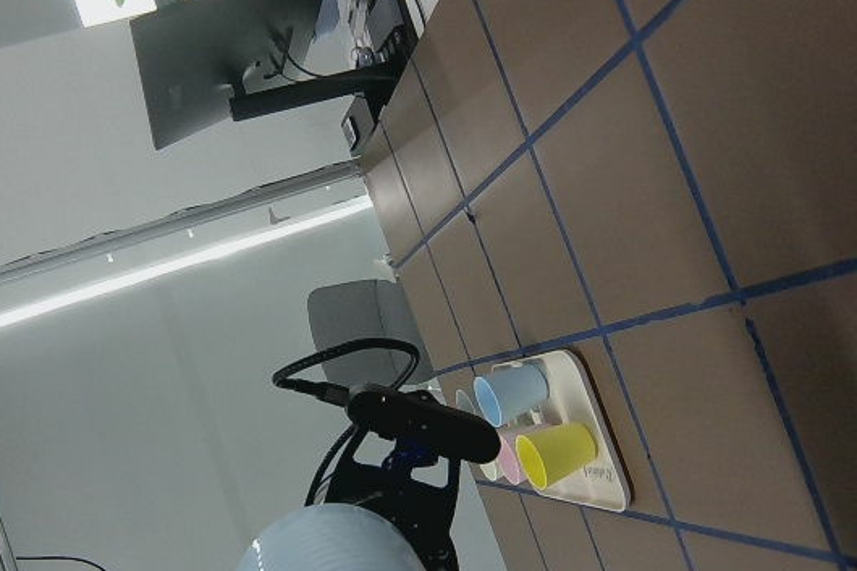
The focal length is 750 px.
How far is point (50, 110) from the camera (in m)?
2.631
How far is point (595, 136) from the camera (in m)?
0.764
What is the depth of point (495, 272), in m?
1.113
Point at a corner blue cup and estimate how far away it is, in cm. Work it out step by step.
Location: (510, 390)
Edges: (478, 405), (544, 378)
Size in pixels = sqrt((544 - 478)^2 + (405 - 378)^2) = 71 px
True size ≈ 10.6 cm
Distance from the camera = focal length * true size / size in pixels = 750 * 10.6 / 71 = 112.0 cm
